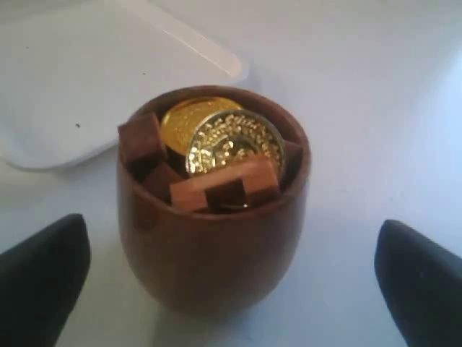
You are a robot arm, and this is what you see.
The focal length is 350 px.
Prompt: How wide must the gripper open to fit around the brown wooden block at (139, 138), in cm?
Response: 1.4 cm.

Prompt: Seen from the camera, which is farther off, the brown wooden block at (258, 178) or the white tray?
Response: The white tray.

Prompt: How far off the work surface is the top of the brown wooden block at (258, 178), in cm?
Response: 8.0 cm.

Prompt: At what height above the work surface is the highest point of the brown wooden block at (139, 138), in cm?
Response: 7.9 cm.

